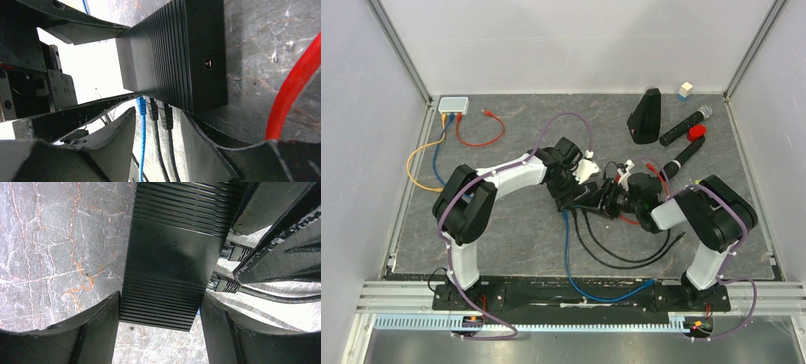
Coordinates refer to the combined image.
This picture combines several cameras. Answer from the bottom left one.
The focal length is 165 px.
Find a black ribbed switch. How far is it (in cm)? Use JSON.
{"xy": [170, 258], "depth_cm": 11.7}
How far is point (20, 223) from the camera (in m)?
0.128
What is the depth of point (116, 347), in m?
0.198
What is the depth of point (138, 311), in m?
0.136
